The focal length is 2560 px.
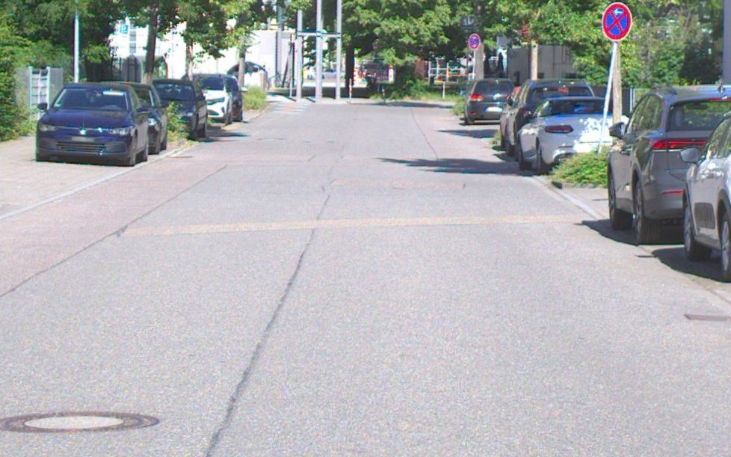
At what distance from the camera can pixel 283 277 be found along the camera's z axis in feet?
70.6

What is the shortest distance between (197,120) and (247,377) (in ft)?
145

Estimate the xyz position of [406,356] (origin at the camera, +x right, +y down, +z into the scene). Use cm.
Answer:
(25, 76, 1532)

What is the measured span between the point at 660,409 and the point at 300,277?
8.74 metres

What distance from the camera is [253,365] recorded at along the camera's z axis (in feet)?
48.2

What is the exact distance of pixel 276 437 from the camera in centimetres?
1154

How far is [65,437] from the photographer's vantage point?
11716 mm

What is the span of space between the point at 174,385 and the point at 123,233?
44.3ft

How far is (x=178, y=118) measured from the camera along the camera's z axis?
172ft

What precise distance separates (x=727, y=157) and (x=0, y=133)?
30.2 metres

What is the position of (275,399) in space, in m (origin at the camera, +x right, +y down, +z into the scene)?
(-0.46, 0.86, 12.95)

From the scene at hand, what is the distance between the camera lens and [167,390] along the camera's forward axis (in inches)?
526

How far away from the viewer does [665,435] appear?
11978 mm

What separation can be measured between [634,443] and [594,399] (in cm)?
179

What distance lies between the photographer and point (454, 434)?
11.8m

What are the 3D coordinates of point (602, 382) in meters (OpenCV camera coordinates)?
(1.31, 0.85, 14.20)

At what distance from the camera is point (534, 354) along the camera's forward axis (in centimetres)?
1559

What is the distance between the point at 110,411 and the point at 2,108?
131 ft
